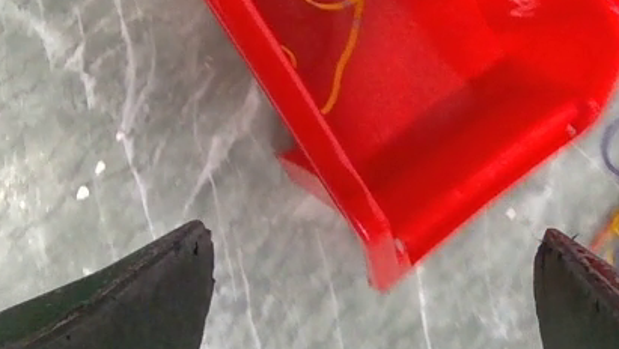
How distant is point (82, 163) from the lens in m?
0.245

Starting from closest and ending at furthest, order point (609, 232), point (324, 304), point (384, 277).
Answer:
point (384, 277) < point (324, 304) < point (609, 232)

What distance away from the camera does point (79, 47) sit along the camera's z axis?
240 mm

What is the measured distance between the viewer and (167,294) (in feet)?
0.409

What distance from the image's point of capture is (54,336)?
89 mm

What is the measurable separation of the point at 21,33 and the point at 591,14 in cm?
19.6

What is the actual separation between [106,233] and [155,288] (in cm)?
14.0

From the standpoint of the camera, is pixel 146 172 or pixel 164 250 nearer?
pixel 164 250

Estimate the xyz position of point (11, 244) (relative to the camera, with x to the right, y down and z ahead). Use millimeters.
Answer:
(-103, 24, 243)

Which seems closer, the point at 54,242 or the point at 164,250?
the point at 164,250

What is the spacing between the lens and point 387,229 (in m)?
0.194

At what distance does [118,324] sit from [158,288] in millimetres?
17

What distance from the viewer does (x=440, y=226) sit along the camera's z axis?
235mm

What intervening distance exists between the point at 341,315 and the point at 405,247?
6.1cm

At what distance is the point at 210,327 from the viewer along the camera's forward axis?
10.41 inches

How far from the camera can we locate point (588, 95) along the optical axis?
0.794 ft

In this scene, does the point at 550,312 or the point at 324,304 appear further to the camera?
the point at 324,304

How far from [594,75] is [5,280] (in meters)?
0.226

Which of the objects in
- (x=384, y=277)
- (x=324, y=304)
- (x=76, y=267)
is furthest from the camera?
(x=324, y=304)

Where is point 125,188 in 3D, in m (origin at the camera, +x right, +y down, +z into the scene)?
(-0.066, 0.005, 0.250)

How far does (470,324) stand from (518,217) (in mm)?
54

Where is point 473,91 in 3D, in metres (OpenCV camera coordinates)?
(0.072, -0.036, 0.277)

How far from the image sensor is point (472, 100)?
276 mm
